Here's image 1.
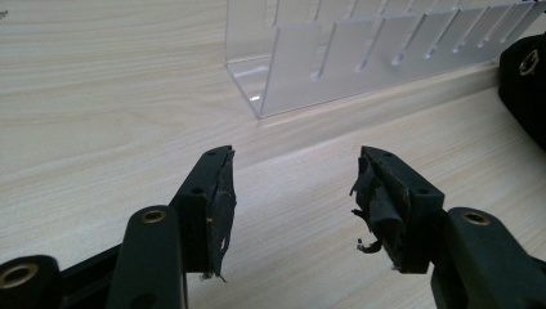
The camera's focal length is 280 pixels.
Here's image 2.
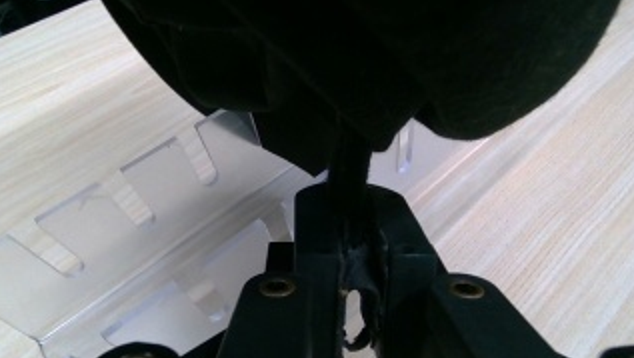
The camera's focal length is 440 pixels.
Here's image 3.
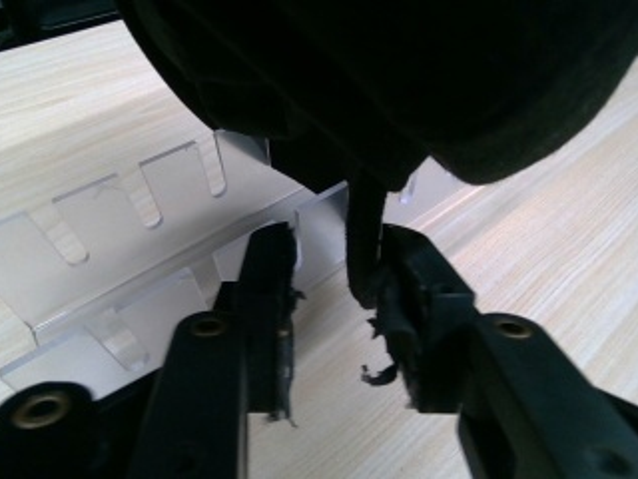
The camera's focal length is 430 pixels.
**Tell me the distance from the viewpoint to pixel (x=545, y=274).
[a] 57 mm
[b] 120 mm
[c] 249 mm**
[c] 249 mm

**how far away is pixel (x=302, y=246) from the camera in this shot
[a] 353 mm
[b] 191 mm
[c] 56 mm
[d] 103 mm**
[b] 191 mm

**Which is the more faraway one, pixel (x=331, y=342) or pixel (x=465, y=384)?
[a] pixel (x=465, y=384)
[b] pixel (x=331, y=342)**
[b] pixel (x=331, y=342)

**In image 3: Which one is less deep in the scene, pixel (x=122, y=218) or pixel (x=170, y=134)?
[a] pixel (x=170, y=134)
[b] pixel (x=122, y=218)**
[b] pixel (x=122, y=218)

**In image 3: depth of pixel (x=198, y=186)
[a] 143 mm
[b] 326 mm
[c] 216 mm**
[c] 216 mm

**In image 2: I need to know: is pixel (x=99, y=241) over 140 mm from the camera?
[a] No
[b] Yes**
[b] Yes

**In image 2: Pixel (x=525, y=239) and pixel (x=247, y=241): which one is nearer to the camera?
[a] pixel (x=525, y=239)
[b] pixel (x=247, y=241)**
[b] pixel (x=247, y=241)

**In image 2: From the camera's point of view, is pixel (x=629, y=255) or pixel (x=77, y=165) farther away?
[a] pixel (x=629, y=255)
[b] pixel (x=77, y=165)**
[b] pixel (x=77, y=165)

